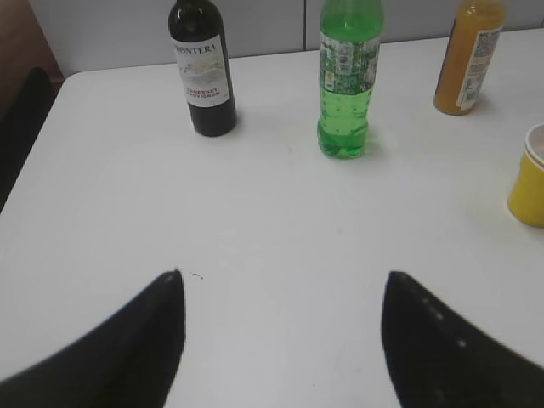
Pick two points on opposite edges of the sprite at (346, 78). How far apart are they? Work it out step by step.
Physical size ≈ 5.3 cm
Edge pixels: (320, 78), (374, 79)
Size in the image = sqrt((374 - 320)^2 + (79 - 78)^2) = 54 px
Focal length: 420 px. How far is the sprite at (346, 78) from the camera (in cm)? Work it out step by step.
Distance from the camera = focal length * physical size / size in the image = 420 * 5.3 / 54 = 41.2 cm
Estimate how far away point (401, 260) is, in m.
0.388
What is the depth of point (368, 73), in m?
0.401
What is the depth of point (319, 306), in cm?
35.8
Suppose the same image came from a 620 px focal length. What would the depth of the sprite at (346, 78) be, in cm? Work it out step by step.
Distance from the camera = focal length * physical size / size in the image = 620 * 5.3 / 54 = 60.9 cm
